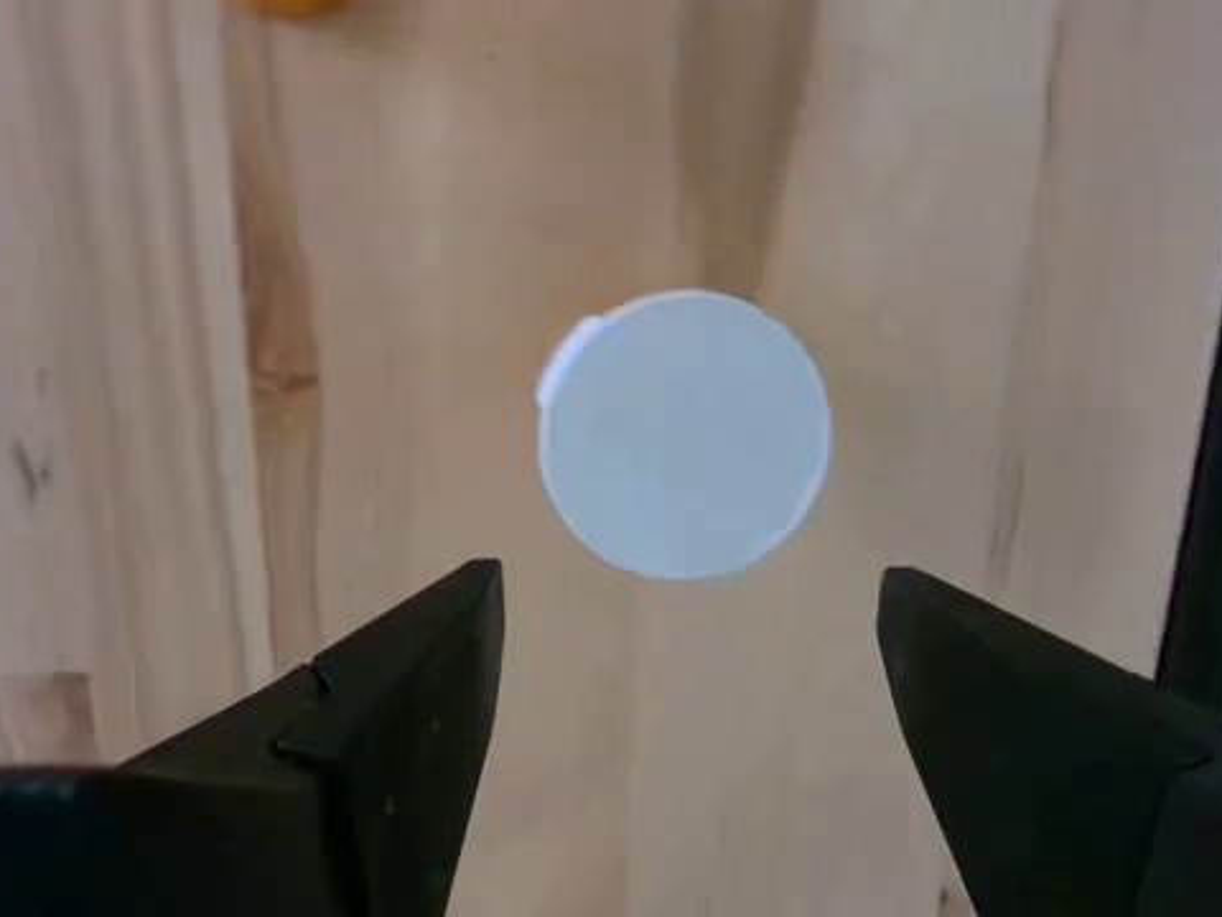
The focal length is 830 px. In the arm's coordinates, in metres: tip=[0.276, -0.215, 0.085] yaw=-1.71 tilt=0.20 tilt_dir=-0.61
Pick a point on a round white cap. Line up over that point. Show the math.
Round white cap: at (686, 436)
Spot straight below the gripper: (682, 567)
Error right in the image ≈ 0.001 m
Error up in the image ≈ 0.021 m
Image right, in the arm's axes = (cos(yaw), sin(yaw)) = (cos(-1.71), sin(-1.71)) = (-0.139, -0.990)
Image up, in the arm's axes = (-sin(yaw), cos(yaw)) = (0.990, -0.139)
Move = error right · image right + error up · image up = 0.001 · (-0.139, -0.990) + 0.021 · (0.990, -0.139) = (0.021, -0.004) m
Goal = tip + move = (0.276, -0.215) + (0.021, -0.004) = (0.297, -0.219) m
Distance to move = √(0.021² + (-0.004)²) = 0.021 m
Lined up already (within 0.02 m)? 0.021 ≥ 0.02, so no
